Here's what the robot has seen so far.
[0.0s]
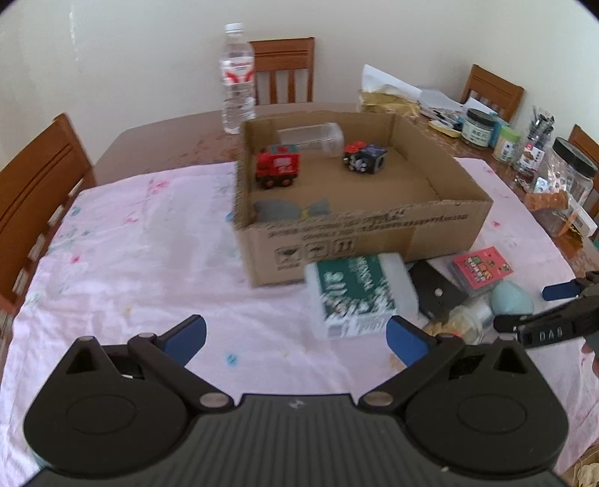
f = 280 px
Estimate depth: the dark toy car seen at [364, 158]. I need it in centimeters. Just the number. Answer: 35.1
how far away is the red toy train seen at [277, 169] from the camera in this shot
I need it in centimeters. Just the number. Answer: 32.1
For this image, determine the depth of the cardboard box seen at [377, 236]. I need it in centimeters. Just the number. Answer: 23.1
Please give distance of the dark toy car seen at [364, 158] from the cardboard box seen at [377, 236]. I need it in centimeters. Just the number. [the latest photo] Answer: 16.5
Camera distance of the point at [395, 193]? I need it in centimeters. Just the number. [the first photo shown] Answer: 33.1
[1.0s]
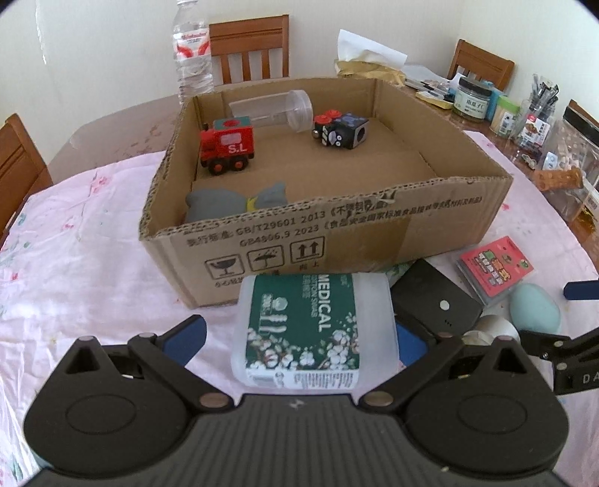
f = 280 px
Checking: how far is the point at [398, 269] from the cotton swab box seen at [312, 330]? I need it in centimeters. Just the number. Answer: 10.7
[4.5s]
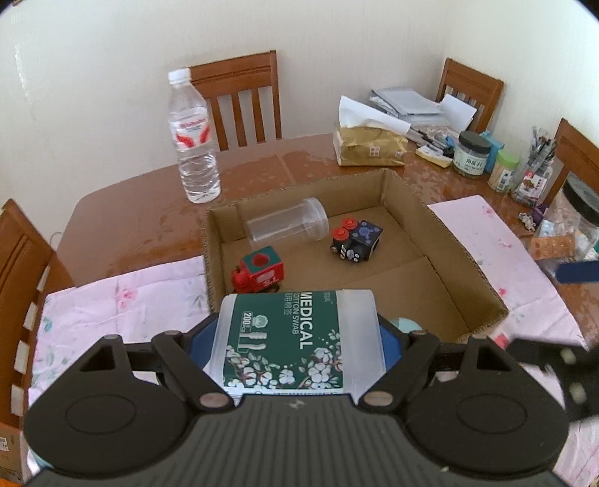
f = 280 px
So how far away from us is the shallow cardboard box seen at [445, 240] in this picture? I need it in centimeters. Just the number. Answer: 27.2
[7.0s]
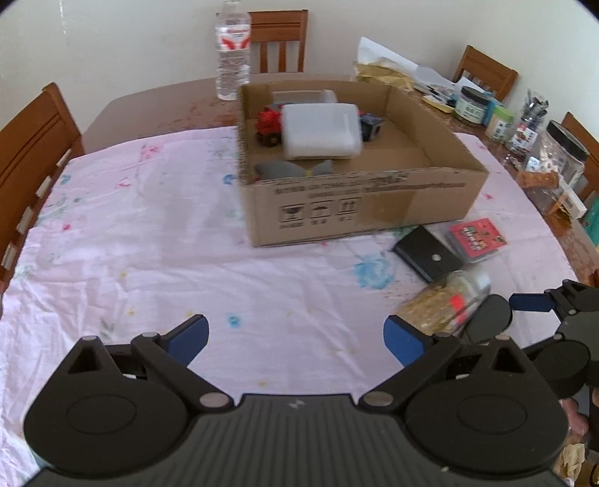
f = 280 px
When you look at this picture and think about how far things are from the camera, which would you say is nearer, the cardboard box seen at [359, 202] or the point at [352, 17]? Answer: cardboard box seen at [359, 202]
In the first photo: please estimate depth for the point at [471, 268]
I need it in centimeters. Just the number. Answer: 25.8
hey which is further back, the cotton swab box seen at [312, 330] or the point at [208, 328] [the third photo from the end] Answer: point at [208, 328]
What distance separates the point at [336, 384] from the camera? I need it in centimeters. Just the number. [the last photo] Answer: 18.5
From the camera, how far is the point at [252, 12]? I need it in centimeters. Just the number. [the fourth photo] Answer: 82.5
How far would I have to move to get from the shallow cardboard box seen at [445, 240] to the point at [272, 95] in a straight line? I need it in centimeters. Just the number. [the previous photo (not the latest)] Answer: 99.7
